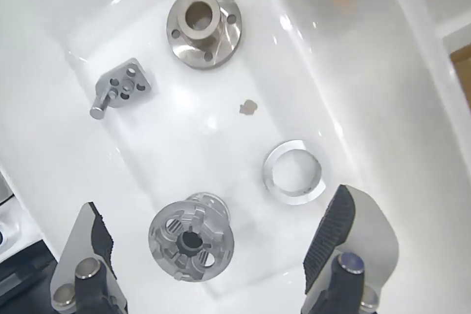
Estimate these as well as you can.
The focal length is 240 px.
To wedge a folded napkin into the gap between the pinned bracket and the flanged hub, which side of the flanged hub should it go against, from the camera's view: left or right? Left
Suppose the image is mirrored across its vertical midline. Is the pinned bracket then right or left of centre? Right
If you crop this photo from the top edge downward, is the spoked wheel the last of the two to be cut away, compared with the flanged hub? Yes
